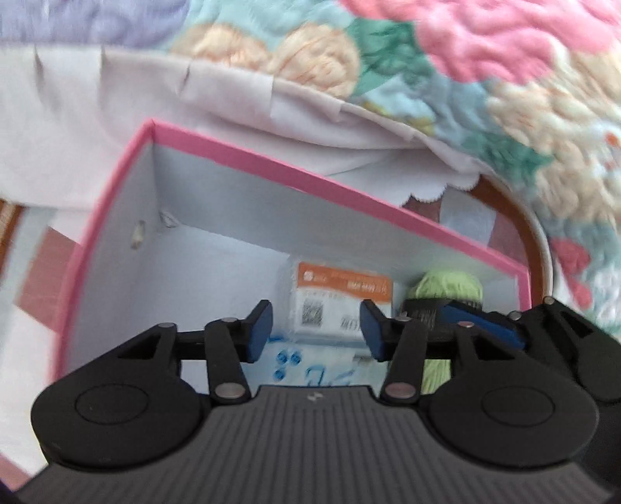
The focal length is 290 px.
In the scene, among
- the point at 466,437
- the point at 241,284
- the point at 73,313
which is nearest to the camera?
the point at 466,437

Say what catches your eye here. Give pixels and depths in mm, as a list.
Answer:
- white-and-blue pack [310, 368]: 187 mm
- orange-and-white packet [342, 306]: 199 mm
- pink box [330, 182]: 132 mm
- flowered quilt [465, 78]: 120 mm

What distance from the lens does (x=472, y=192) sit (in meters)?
0.24

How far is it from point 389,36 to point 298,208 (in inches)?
4.31

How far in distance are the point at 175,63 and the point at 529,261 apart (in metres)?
0.31

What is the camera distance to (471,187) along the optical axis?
218 mm

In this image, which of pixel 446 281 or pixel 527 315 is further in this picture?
pixel 446 281

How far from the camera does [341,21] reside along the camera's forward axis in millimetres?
122

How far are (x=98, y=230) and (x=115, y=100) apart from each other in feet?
0.29

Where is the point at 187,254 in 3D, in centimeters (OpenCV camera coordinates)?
(-9.0, 1.1, 19.4)

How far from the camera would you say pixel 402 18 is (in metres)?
0.11

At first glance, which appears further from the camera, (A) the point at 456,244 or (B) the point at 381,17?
(A) the point at 456,244

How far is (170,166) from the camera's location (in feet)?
0.42

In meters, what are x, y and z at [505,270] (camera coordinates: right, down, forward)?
(0.151, 0.024, 0.192)

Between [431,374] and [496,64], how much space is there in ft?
0.64

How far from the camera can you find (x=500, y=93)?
11.3cm

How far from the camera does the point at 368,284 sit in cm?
21.4

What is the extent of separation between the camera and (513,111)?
0.381ft
